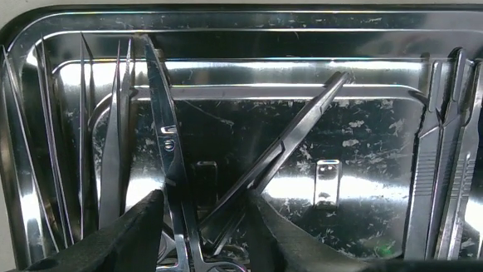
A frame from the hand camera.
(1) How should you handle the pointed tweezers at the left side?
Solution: Grip them gently around the middle and keep the sharp tips from poking anything.
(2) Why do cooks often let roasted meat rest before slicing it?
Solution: Resting helps the meat hold on to its juices when it is cut.
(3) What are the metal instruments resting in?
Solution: A shiny, scratched metal tray.
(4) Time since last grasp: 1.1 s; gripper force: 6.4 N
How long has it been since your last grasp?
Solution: 1.1 s.
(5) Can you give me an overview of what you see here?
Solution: Several slim metal instruments lie in a shiny metal tray, with groups along the left and right sides and others near the middle. Two dark gripper fingers reach in from the bottom edge. The bottom of the tray looks scratched and reflects bright light.
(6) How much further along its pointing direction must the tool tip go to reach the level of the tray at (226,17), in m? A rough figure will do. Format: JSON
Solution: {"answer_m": 0.05}
